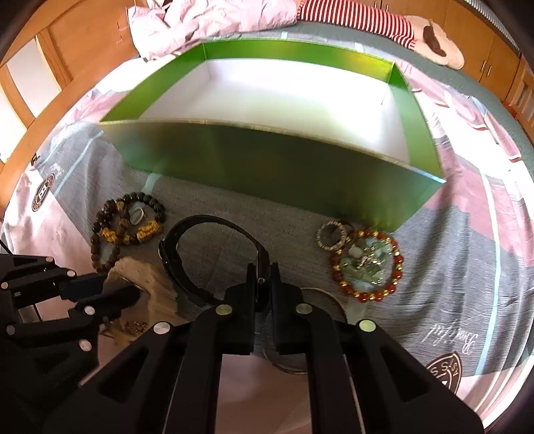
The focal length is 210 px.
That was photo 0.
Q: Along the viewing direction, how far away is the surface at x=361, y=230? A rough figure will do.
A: 14 cm
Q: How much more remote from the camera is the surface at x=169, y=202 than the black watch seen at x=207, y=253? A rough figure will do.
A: 2 cm
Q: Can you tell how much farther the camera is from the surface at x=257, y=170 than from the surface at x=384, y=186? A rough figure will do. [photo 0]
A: 3 cm
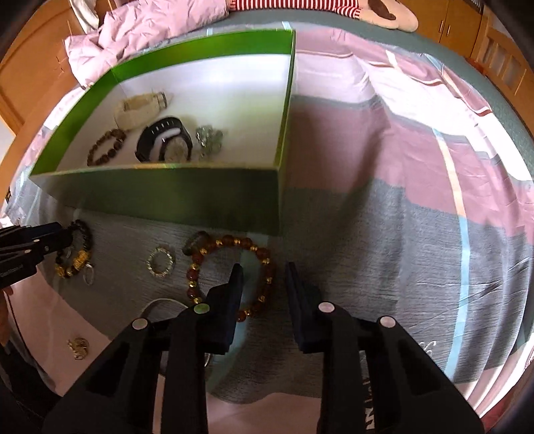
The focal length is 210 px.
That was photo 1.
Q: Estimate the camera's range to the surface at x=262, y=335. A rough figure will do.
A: 11 cm
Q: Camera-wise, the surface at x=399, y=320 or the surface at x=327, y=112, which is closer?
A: The surface at x=399, y=320
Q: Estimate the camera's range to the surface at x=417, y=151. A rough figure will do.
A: 16 cm
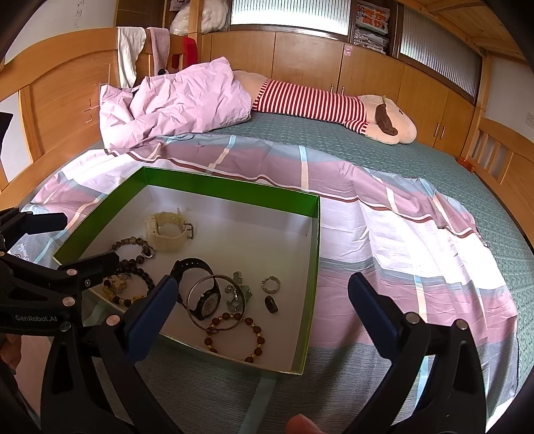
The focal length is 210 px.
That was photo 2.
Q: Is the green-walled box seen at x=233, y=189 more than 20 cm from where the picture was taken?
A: Yep
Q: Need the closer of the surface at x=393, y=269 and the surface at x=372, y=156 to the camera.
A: The surface at x=393, y=269
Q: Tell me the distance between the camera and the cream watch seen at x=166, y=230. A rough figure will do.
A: 27 cm
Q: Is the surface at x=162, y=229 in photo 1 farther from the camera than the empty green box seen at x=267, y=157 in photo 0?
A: Yep
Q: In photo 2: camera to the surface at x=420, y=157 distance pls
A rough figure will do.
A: 72 cm
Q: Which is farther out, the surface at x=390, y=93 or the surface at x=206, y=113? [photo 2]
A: The surface at x=390, y=93
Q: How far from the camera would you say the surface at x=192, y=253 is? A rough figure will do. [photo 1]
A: 14 cm
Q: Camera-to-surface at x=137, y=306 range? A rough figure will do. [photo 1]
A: 12 cm
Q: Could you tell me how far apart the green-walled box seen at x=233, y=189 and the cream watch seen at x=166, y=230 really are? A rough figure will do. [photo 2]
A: 11 cm
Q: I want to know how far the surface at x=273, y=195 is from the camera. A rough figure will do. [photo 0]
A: 15 cm
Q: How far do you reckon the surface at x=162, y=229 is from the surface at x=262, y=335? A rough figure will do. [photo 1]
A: 11 cm
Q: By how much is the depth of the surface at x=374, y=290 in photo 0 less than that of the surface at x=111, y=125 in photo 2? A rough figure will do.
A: 32 cm
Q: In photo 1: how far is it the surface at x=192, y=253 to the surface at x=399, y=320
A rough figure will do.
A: 15 cm
